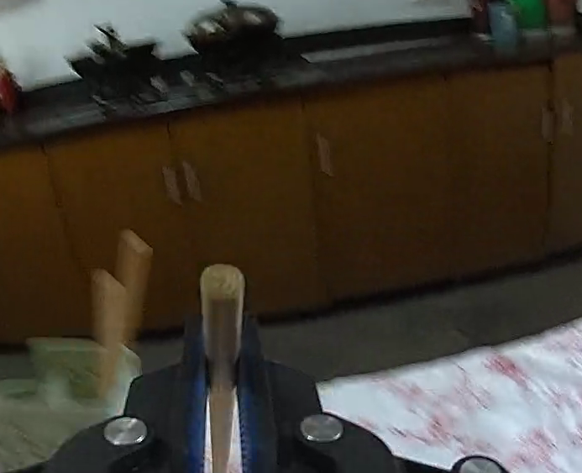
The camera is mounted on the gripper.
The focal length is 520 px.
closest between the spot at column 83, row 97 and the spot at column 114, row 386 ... the spot at column 114, row 386
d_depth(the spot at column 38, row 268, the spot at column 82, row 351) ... 116 centimeters
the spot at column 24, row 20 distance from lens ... 169 centimeters
